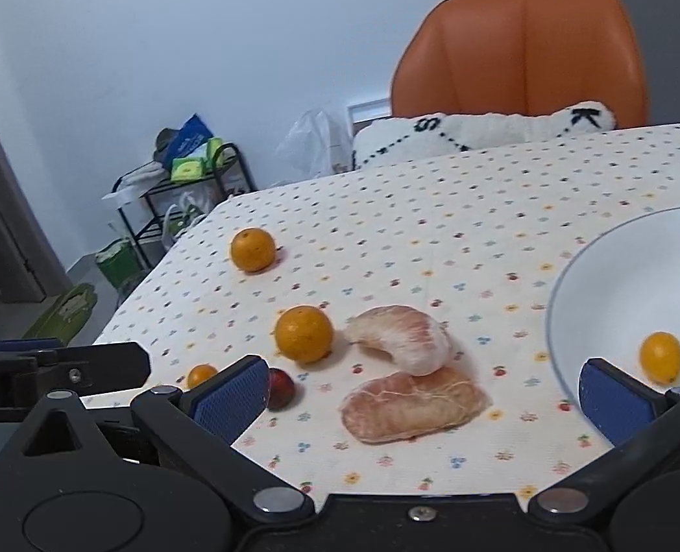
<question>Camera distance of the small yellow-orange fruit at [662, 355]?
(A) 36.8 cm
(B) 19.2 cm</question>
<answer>(B)</answer>
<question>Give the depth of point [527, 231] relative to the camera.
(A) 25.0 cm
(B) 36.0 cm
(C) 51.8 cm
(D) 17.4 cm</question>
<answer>(B)</answer>
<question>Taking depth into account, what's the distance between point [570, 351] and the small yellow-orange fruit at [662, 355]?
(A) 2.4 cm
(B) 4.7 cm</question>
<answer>(B)</answer>
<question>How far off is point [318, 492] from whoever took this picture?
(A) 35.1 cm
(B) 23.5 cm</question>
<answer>(B)</answer>
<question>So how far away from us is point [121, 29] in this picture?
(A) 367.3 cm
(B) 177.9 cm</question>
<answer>(B)</answer>
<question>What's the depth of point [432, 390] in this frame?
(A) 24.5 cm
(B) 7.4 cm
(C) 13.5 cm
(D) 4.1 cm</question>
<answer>(A)</answer>
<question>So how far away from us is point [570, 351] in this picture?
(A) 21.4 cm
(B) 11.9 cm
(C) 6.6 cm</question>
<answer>(A)</answer>
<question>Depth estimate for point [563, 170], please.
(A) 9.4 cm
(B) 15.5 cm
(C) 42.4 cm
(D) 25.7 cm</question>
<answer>(C)</answer>
